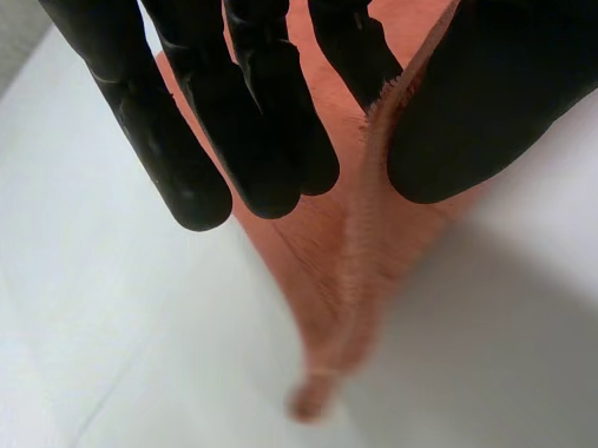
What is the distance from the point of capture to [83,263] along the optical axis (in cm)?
38.6

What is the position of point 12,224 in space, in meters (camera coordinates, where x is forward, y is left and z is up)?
(0.488, 0.295, -0.001)

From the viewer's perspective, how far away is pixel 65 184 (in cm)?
44.9

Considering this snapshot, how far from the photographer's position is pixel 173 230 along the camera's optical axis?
0.328m

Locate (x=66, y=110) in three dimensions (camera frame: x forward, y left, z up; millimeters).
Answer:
(507, 249, 123)

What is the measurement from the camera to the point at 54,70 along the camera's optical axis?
1.865ft

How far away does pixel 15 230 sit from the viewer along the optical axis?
479 millimetres

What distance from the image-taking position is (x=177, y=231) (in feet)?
1.070

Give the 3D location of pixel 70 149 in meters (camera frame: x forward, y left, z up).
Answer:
(0.471, 0.228, 0.075)

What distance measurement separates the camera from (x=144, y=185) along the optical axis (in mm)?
368

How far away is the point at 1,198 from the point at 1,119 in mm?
147

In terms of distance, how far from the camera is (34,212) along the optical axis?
18.39 inches

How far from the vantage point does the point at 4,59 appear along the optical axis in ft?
2.078
